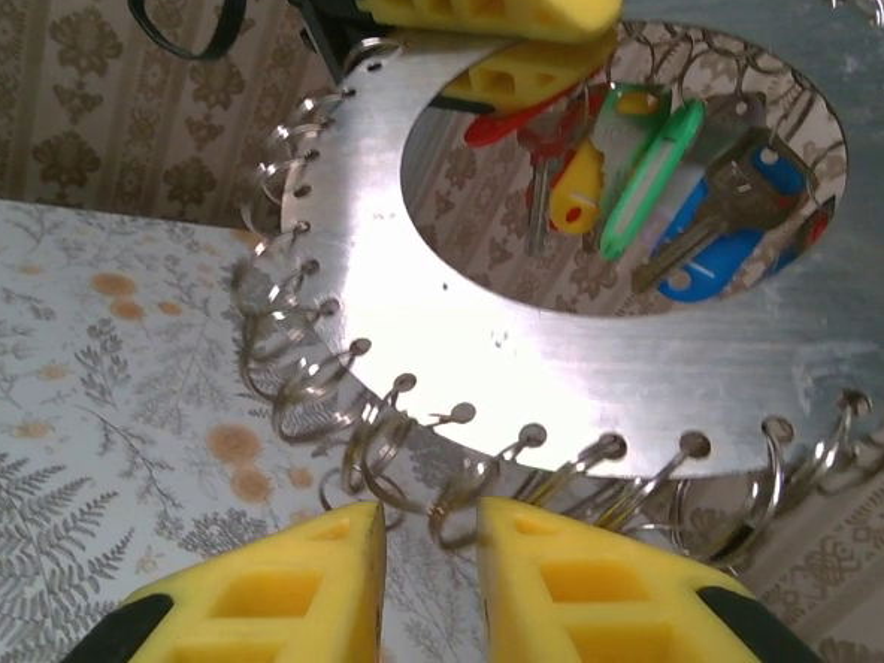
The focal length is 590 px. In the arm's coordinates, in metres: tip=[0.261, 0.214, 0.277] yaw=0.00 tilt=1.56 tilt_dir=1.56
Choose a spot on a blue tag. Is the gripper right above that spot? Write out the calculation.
Blue tag: at (711, 271)
Going straight down, the gripper lands at: (432, 526)
Error right in the image ≈ 0.063 m
Error up in the image ≈ 0.072 m
Image right, in the arm's axes = (cos(yaw), sin(yaw)) = (cos(0.00), sin(0.00)) = (1.000, 0.000)
Image up, in the arm's axes = (-sin(yaw), cos(yaw)) = (0.000, 1.000)
Move = error right × image right + error up × image up = 0.063 × (1.000, 0.000) + 0.072 × (0.000, 1.000) = (0.063, 0.072) m
Goal = tip + move = (0.261, 0.214) + (0.063, 0.072) = (0.324, 0.286) m
Length of the move = √(0.063² + 0.072²) = 0.096 m
Lined up (within 0.02 m)? 0.096 ≥ 0.02, so no
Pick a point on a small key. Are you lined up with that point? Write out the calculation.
Small key: at (741, 200)
Going straight down, the gripper lands at: (432, 526)
Error right in the image ≈ 0.058 m
Error up in the image ≈ 0.072 m
Image right, in the arm's axes = (cos(yaw), sin(yaw)) = (cos(0.00), sin(0.00)) = (1.000, 0.000)
Image up, in the arm's axes = (-sin(yaw), cos(yaw)) = (0.000, 1.000)
Move = error right × image right + error up × image up = 0.058 × (1.000, 0.000) + 0.072 × (0.000, 1.000) = (0.058, 0.072) m
Goal = tip + move = (0.261, 0.214) + (0.058, 0.072) = (0.319, 0.286) m
Length of the move = √(0.058² + 0.072²) = 0.092 m
Lined up (within 0.02 m)? 0.092 ≥ 0.02, so no
